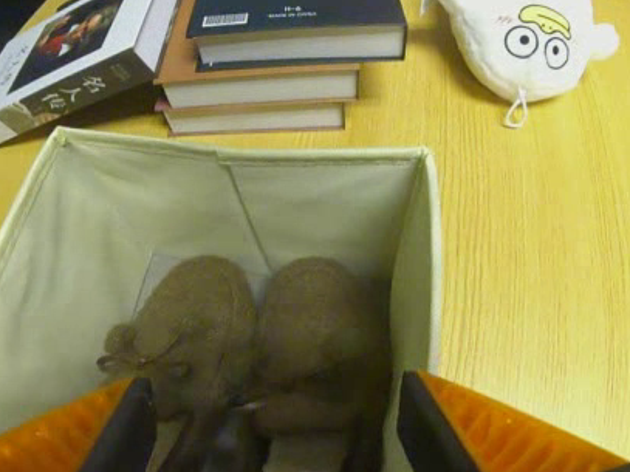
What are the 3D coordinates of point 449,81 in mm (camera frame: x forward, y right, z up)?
(463, 134, 170)

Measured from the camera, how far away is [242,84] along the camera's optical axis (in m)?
0.381

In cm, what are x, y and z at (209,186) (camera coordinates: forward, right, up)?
(25.0, -5.3, 2.8)

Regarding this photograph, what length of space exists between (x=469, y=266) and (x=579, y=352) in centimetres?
11.4

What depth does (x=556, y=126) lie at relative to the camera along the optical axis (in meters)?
0.429

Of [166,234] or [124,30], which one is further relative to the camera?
[124,30]

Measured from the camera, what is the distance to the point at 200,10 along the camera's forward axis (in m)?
0.354

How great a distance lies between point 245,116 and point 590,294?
33.0 cm

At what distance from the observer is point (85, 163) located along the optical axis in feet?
0.802

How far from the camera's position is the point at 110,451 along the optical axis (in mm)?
105

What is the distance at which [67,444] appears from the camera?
104 mm

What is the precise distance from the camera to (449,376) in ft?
1.094

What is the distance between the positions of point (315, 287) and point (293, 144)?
200mm

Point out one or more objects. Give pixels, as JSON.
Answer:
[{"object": "storage box", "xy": [415, 260]}]

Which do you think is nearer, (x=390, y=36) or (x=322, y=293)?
(x=322, y=293)

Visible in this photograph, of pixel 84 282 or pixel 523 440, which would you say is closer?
pixel 523 440

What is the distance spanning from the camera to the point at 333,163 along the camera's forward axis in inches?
8.63

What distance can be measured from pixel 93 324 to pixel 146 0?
31.6 cm
